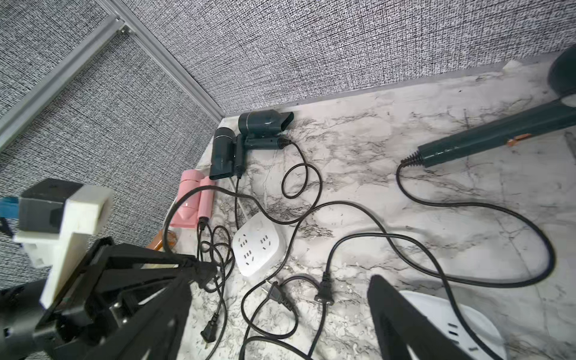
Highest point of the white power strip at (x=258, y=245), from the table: 3 cm.
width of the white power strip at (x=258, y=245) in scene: 10 cm.
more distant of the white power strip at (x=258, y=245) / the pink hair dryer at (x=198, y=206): The pink hair dryer.
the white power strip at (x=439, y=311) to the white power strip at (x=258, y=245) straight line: 28 cm.
